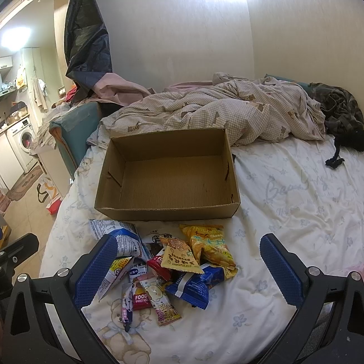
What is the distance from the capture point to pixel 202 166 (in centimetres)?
44.7

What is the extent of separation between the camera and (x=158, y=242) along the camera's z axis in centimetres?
33.1

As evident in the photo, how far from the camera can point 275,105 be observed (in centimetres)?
59.2

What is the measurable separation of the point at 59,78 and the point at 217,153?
159.40 inches

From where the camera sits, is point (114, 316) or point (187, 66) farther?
point (187, 66)

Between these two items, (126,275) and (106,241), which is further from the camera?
(126,275)

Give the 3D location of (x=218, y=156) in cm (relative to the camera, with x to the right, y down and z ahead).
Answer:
(9.8, -6.9, 45.5)

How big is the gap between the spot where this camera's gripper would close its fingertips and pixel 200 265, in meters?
0.167

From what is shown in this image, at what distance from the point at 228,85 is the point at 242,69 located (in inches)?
45.00

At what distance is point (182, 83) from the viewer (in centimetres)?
148.1

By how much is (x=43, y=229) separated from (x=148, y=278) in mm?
1270

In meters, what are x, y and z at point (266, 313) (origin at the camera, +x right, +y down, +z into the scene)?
(0.130, 0.204, 0.185)

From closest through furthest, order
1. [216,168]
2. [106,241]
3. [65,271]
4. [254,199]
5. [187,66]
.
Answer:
[65,271]
[106,241]
[254,199]
[216,168]
[187,66]

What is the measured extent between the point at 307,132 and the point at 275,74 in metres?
1.112

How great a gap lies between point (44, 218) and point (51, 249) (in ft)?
3.586

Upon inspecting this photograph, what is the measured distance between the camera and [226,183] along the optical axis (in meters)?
0.399

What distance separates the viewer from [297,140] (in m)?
0.579

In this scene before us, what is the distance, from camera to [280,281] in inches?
2.79

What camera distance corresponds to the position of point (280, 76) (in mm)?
1173

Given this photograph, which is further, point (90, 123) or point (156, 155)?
point (90, 123)

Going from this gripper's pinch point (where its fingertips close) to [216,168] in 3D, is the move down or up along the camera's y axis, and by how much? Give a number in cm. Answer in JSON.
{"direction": "up", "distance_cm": 7.3}

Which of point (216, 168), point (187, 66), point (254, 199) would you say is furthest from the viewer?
point (187, 66)

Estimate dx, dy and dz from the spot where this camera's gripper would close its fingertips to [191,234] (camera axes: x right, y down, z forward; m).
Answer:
(0.011, 0.053, 0.167)

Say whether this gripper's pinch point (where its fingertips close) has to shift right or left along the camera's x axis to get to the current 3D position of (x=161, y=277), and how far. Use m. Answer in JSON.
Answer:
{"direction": "left", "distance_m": 0.041}

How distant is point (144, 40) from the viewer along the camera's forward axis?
1.261 meters

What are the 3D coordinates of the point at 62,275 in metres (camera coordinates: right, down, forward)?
(-0.061, 0.046, 0.062)

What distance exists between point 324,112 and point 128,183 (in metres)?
0.986
